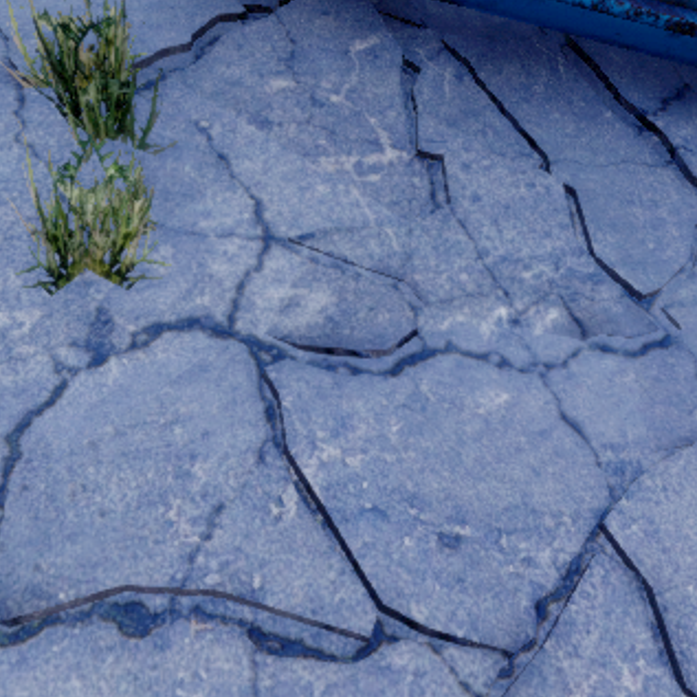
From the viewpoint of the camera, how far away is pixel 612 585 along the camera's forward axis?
6.29 feet

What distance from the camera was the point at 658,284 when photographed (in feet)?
8.52

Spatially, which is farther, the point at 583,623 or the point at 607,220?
the point at 607,220

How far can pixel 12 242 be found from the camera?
229cm

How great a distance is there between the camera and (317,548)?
1808mm

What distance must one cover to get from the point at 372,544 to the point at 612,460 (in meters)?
0.84

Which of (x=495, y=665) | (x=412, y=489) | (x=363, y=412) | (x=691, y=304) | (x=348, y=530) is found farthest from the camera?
(x=691, y=304)

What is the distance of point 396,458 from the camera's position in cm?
202

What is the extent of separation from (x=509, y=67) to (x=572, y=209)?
3.14 feet

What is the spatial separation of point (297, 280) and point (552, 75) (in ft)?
6.16

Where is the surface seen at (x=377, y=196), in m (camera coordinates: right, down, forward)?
(0.12, -0.60, 2.69)

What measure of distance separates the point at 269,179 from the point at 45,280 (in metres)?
0.88

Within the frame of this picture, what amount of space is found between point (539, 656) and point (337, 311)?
114 centimetres

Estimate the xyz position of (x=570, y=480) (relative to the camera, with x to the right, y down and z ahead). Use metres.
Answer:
(0.67, 0.39, 2.10)

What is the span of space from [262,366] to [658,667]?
4.40 feet

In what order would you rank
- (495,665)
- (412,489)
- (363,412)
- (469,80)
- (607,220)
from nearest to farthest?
1. (495,665)
2. (412,489)
3. (363,412)
4. (607,220)
5. (469,80)

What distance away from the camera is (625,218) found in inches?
110

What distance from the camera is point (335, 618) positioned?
1702 mm

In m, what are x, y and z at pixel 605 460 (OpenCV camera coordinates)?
(0.80, 0.34, 2.18)

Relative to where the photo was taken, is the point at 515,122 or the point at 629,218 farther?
the point at 515,122

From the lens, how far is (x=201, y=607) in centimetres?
179

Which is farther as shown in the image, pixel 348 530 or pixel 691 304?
pixel 691 304

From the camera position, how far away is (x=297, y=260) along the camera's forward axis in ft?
8.05
